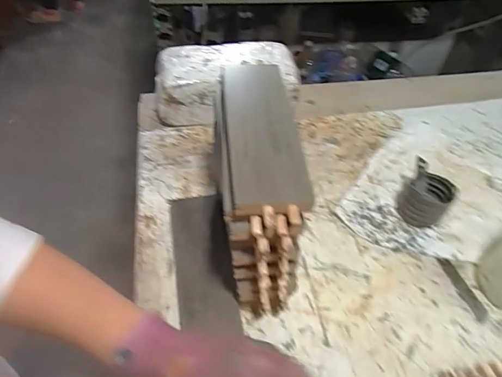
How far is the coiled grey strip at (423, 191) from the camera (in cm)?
54.4
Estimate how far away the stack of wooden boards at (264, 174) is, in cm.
43.1
